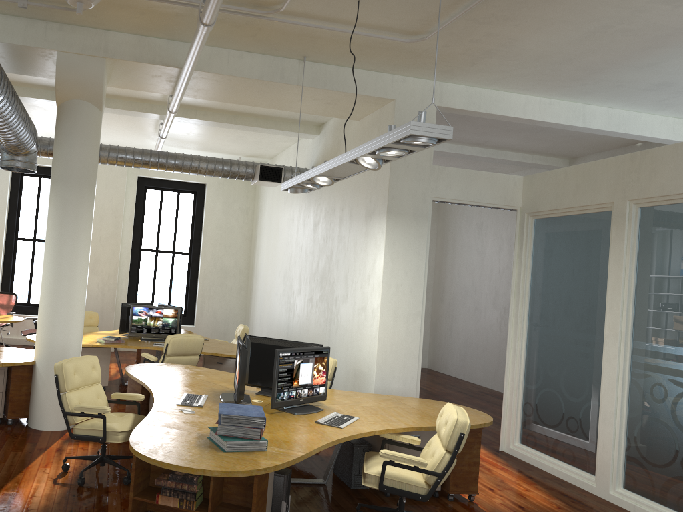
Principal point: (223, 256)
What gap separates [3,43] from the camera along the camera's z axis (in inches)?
247

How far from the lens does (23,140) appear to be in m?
7.64

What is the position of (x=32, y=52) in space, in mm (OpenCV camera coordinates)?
(-2092, -2232, 6478)

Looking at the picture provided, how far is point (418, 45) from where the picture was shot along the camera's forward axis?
6.17m

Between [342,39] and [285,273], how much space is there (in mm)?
5396

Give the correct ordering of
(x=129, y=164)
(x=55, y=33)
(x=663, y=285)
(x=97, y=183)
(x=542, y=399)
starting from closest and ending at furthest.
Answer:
(x=663, y=285) → (x=55, y=33) → (x=542, y=399) → (x=129, y=164) → (x=97, y=183)

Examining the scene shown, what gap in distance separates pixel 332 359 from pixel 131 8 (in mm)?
4458

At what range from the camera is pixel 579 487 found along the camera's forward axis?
6104 mm

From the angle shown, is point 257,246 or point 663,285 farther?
point 257,246

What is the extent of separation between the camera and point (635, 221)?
5.78 m

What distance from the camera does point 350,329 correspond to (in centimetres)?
777

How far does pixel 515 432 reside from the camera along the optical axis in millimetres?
7154

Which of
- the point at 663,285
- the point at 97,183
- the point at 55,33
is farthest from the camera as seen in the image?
the point at 97,183

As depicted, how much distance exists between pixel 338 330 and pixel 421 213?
2.03 meters

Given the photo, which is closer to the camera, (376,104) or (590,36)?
(590,36)

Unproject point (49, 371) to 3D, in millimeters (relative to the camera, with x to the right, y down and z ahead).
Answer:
(-1934, 1284, 6563)

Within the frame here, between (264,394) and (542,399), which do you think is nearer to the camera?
(264,394)

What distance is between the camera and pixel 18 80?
8549 millimetres

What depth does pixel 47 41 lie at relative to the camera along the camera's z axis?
6338mm

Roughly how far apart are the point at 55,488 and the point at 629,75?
7.22 meters

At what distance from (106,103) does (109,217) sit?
4248 mm

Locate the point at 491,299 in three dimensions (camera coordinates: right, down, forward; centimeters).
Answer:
(560, 91, 1237)

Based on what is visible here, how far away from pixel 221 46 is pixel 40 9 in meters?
1.95
